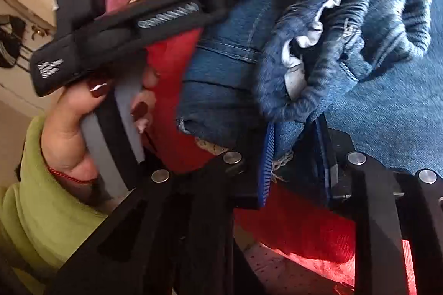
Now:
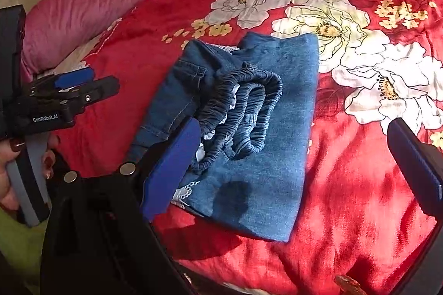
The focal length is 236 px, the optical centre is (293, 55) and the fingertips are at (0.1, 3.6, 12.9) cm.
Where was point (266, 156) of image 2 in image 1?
[435, 64]
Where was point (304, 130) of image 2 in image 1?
out of view
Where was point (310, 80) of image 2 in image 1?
out of view
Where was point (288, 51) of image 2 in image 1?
out of view
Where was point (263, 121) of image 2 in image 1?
out of view
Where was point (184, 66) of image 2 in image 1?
out of view
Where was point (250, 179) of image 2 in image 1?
[408, 119]
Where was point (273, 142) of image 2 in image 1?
[442, 35]
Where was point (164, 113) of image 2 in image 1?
[234, 18]
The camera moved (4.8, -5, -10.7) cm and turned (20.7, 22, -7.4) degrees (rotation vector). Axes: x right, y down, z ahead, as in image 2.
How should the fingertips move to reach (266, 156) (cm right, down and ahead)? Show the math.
Same point in image 1: (435, 64)
Lens distortion: too large to triangulate
Estimated depth ≈ 20.7 cm
Right of the camera ≈ -2.6 cm
Down from the camera ≈ 9.6 cm
Offset = (right, down, depth) − fingertips = (-2.6, 9.6, 20.7) − (0.1, 3.6, 12.9) = (-2.7, 6.0, 7.8) cm
Would the fingertips close on that exact spot? no
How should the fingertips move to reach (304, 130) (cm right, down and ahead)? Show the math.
Same point in image 1: out of view, so can't triangulate
Estimated depth ≈ 21.8 cm
Right of the camera ≈ 1.0 cm
Down from the camera ≈ 7.3 cm
Offset = (right, down, depth) − fingertips = (1.0, 7.3, 21.8) − (0.1, 3.6, 12.9) = (0.9, 3.7, 8.9) cm
Would the fingertips close on that exact spot? no
